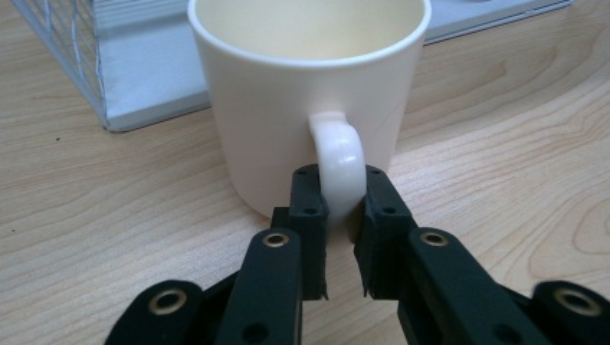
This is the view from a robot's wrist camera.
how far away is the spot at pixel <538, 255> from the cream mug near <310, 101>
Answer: ~14.0 centimeters
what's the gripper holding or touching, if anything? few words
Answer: The mug's handle
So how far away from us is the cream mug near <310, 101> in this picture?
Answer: ~9.0 centimeters
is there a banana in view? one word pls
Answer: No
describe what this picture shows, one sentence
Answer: A black two-finger gripper has its jaws around the handle of a cream mug on a light wood-grain surface, with a white wire rack or tray behind it.
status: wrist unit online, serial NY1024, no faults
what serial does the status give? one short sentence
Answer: The serial is NY1024.
